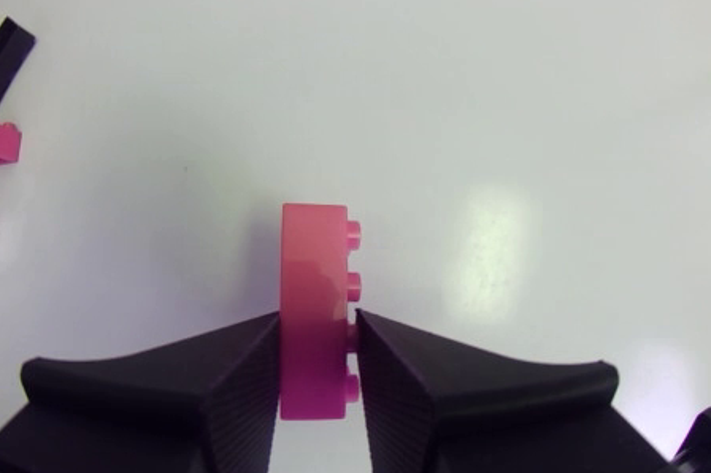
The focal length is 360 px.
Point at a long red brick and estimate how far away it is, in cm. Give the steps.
Location: (313, 300)
Endpoints: (280, 312), (348, 312)
Span in pixels = 348 − 280 = 68 px
Actual span ≈ 2.3 cm
Depth = focal length × actual span / span in pixels = 360 × 2.3 / 68 = 12.2 cm
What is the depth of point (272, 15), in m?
0.155
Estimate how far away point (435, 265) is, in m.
0.147
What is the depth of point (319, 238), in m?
0.123
